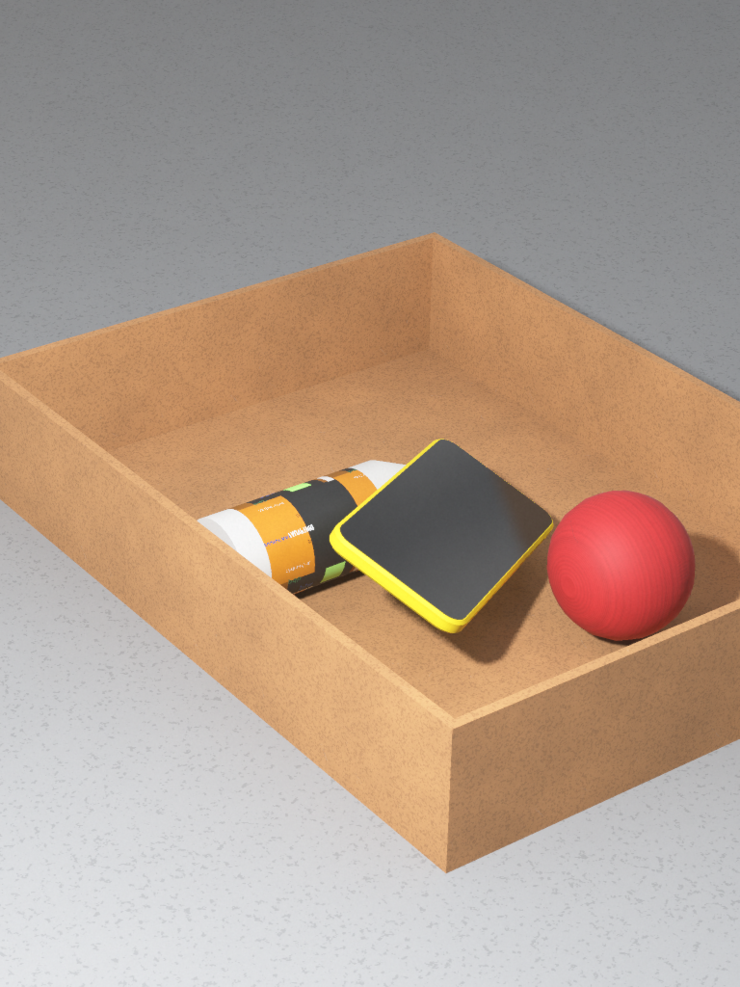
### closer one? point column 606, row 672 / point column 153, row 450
point column 606, row 672

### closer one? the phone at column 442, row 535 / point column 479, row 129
phone at column 442, row 535

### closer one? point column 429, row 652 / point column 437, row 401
point column 429, row 652

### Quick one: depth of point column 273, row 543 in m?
1.22

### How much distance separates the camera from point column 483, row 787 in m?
1.07

